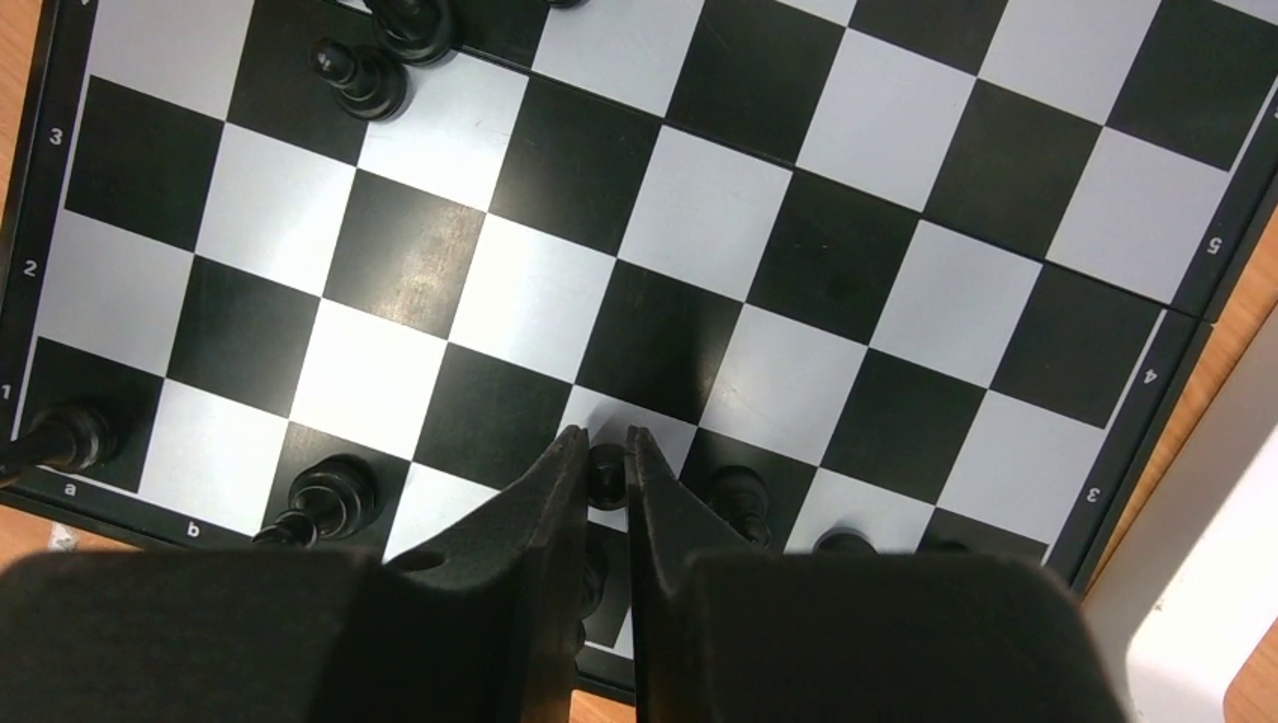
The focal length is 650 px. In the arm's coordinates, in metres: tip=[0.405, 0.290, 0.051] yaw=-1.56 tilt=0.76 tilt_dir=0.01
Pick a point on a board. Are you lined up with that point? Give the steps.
Board: at (837, 237)
Where the gripper would land if it went straight down: (608, 436)
Offset right in the image ≈ 0.053 m
Offset up in the image ≈ 0.047 m
Image right, in the arm's axes = (cos(yaw), sin(yaw)) = (cos(-1.56), sin(-1.56)) = (0.011, -1.000)
Image up, in the arm's axes = (-sin(yaw), cos(yaw)) = (1.000, 0.011)
Move = offset right × image right + offset up × image up = 0.053 × (0.011, -1.000) + 0.047 × (1.000, 0.011) = (0.048, -0.052) m
New position = tip + move = (0.405, 0.290) + (0.048, -0.052) = (0.453, 0.238) m
Length of the move = √(0.048² + (-0.052)²) = 0.071 m
Lined up (within 0.02 m)? 0.071 ≥ 0.02, so no
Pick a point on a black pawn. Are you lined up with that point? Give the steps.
Black pawn: at (360, 71)
Where the gripper would land if it went straight down: (608, 436)
Offset right in the image ≈ -0.050 m
Offset up in the image ≈ 0.079 m
Image right, in the arm's axes = (cos(yaw), sin(yaw)) = (cos(-1.56), sin(-1.56)) = (0.011, -1.000)
Image up, in the arm's axes = (-sin(yaw), cos(yaw)) = (1.000, 0.011)
Move = offset right × image right + offset up × image up = -0.050 × (0.011, -1.000) + 0.079 × (1.000, 0.011) = (0.078, 0.051) m
New position = tip + move = (0.405, 0.290) + (0.078, 0.051) = (0.483, 0.341) m
Length of the move = √(0.078² + 0.051²) = 0.093 m
Lined up (within 0.02 m)? 0.093 ≥ 0.02, so no
